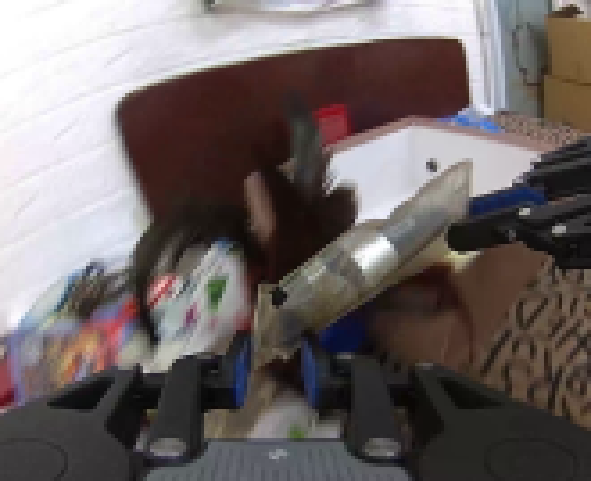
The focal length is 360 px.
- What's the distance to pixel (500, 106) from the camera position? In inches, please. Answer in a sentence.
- Pixel (500, 106) sits about 30.5 in away.
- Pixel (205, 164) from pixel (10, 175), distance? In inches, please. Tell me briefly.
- 9.6 in or so.
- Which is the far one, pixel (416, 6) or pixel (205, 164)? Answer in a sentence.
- The more distant is pixel (416, 6).
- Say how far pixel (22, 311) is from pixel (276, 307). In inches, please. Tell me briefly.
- Estimated: 16.8 in.
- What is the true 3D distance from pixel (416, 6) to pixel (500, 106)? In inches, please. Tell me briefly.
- Around 15.1 in.
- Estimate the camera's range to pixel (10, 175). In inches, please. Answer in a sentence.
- I'd estimate 12.7 in.
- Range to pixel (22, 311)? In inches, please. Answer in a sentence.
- The depth is 14.6 in.
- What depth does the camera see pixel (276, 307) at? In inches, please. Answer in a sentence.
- That's 5.1 in.
